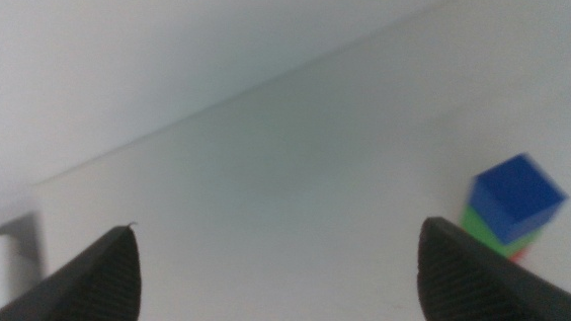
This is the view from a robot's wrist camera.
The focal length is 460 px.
Estimate how far from the lens the blue cube at (x=515, y=197) is. [mm]

364 mm.

From this photo, how wide is the blue cube at (x=515, y=197)? [mm]

60 mm.

